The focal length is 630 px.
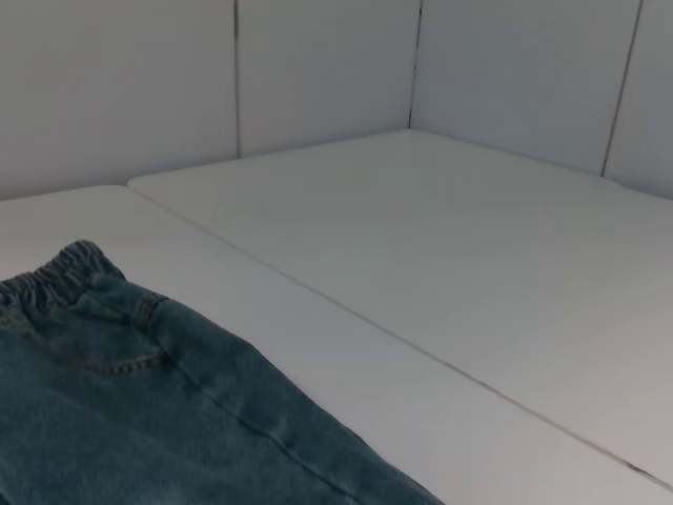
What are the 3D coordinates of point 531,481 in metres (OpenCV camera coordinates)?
(0.112, 0.135, 0.383)

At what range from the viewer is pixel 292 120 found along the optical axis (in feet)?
3.418

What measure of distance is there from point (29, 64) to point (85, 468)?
1.823ft

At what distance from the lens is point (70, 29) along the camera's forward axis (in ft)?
2.509

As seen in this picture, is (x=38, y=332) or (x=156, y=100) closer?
(x=38, y=332)

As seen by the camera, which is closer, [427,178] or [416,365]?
[416,365]

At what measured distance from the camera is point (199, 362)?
455mm

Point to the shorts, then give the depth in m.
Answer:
(138, 409), 0.422 m

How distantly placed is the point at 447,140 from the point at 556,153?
218mm

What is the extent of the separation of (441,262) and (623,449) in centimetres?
29.8

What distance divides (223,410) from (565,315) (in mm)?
326

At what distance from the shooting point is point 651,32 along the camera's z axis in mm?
900

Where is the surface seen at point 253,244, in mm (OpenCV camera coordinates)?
(-98, -11, 699)

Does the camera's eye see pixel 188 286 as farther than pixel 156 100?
No

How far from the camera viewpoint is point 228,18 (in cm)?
89.7

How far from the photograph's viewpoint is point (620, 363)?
1.669 ft

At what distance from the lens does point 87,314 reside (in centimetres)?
50.7

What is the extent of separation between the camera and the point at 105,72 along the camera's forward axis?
0.811 meters

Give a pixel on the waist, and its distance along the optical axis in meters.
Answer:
(62, 268), 0.536 meters
